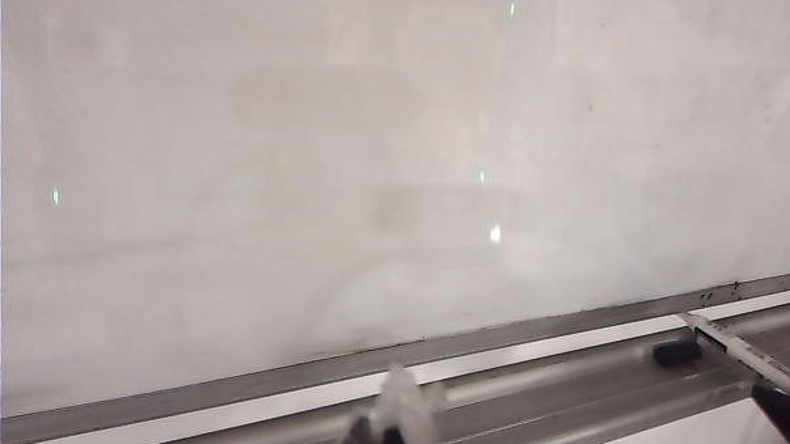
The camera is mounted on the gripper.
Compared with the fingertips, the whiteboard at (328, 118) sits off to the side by 4.0 cm left.
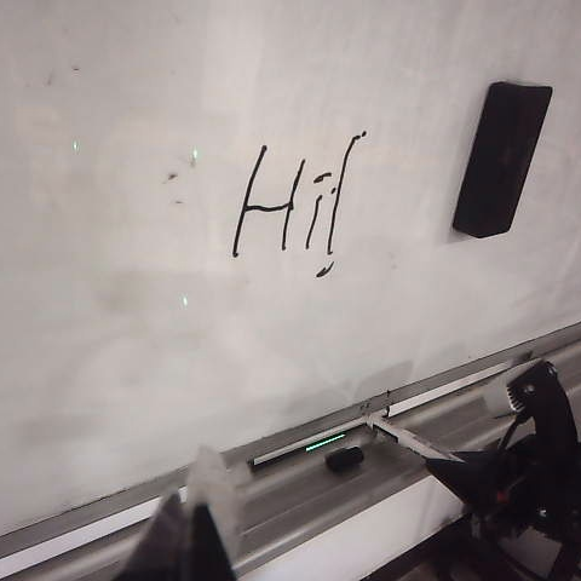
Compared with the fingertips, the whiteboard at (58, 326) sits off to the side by 9.3 cm left.
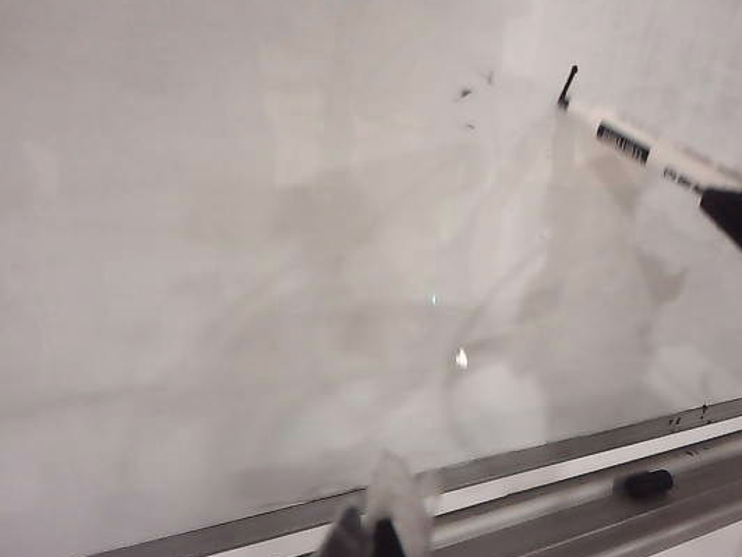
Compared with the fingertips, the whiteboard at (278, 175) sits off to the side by 5.6 cm left.
